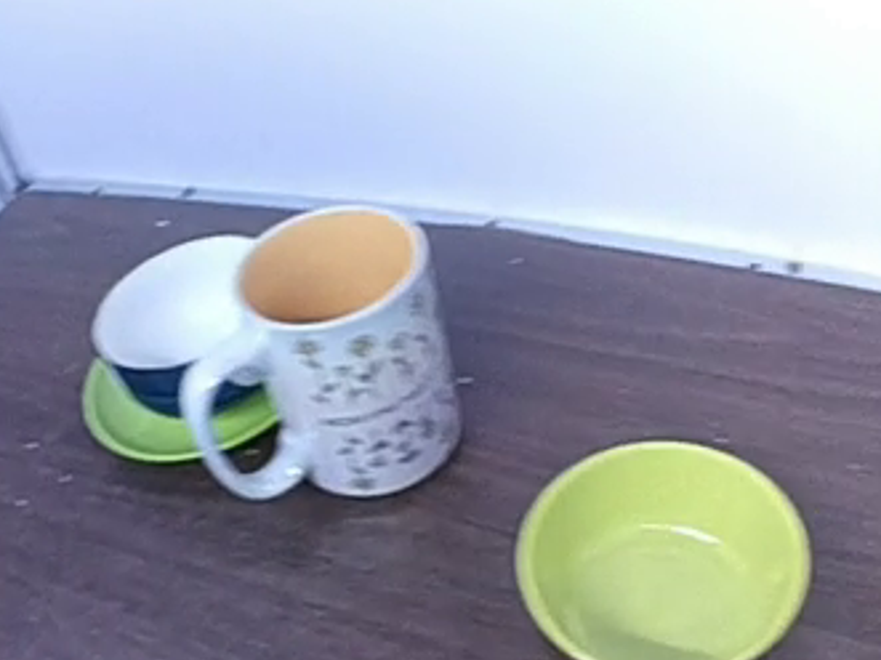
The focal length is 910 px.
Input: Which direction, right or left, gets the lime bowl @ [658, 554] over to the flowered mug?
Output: left
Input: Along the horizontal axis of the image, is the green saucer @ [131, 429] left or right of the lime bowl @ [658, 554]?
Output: left
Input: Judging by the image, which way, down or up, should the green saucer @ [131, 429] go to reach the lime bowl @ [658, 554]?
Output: down
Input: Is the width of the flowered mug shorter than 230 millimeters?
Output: yes
